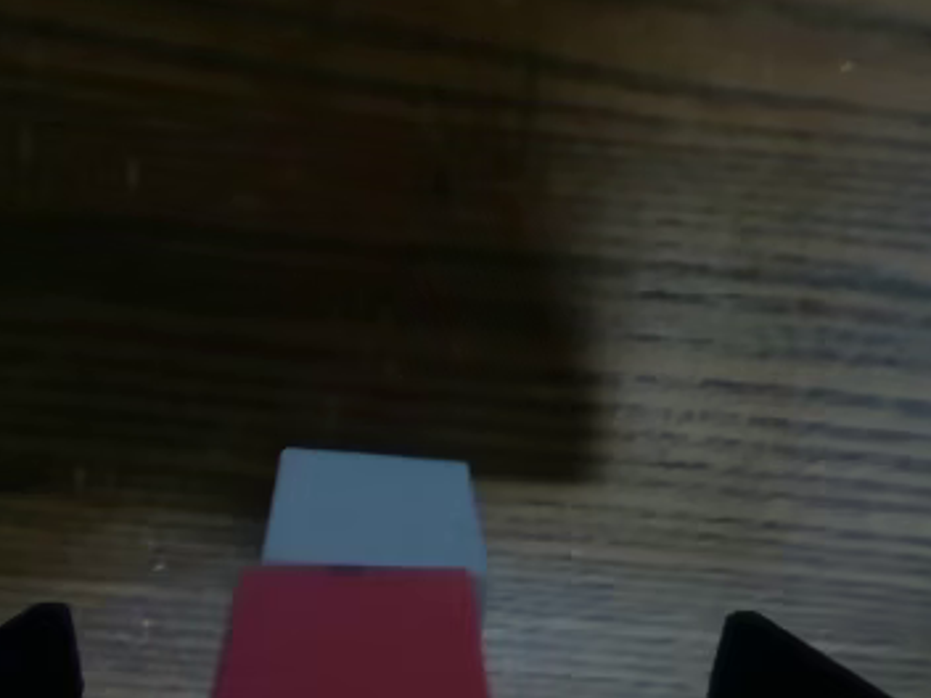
Tell me how much farther the gripper must advance to line up with the pale cube.
1.6 cm
Please state the horizontal and vertical adjustment that aligns the gripper's axis with the pale cube.
0.2 cm to the left, 0.9 cm up
